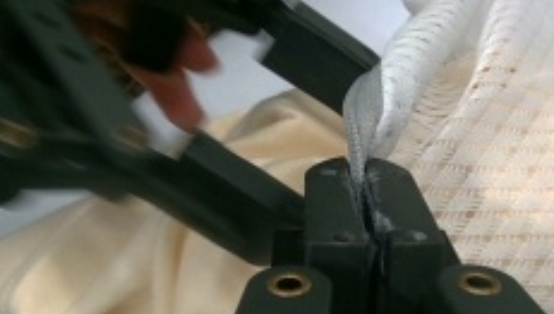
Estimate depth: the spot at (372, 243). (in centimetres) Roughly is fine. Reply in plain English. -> Somewhere near 8 centimetres.
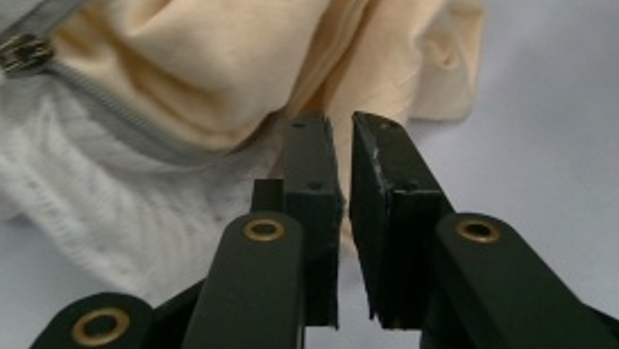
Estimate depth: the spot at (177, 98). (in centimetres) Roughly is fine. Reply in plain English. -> Somewhere near 11 centimetres.
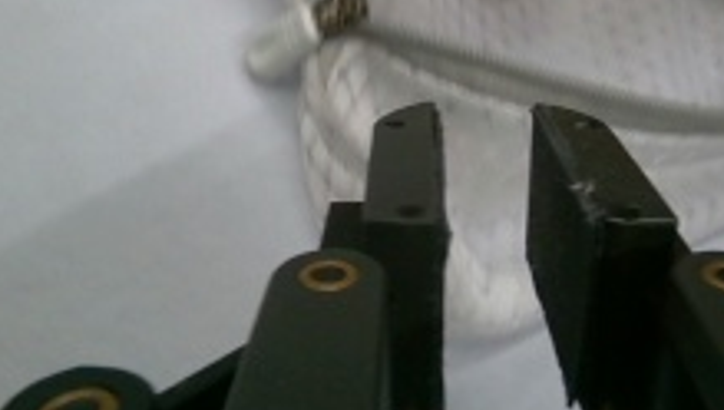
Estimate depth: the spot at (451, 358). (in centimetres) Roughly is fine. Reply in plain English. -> Somewhere near 14 centimetres.
